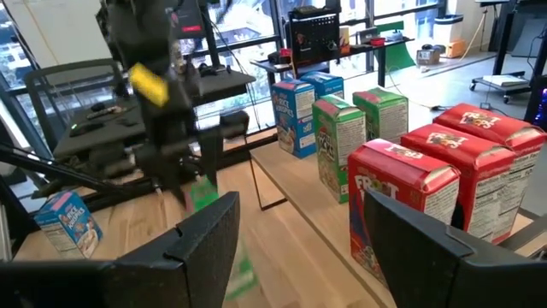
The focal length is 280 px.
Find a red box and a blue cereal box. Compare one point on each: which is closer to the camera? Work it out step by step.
Red box: pixel (394, 170), depth ~ 20.4 cm
Blue cereal box: pixel (65, 221), depth ~ 51.6 cm
Depths: 20.4 < 51.6
Closer: red box
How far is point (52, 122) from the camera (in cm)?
145.7
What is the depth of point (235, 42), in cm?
349.0
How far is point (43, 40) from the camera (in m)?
2.566
